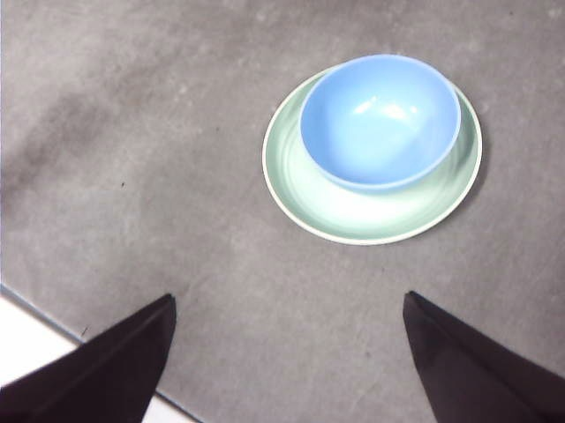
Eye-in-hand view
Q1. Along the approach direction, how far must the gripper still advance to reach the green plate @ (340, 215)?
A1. 240mm

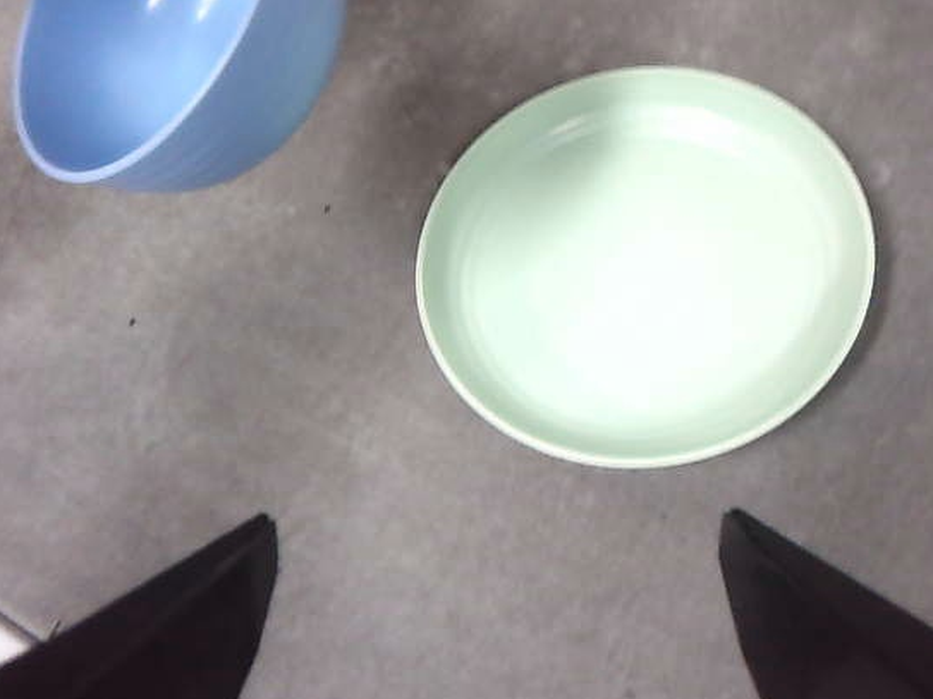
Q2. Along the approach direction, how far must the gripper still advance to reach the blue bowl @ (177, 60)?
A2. 241mm

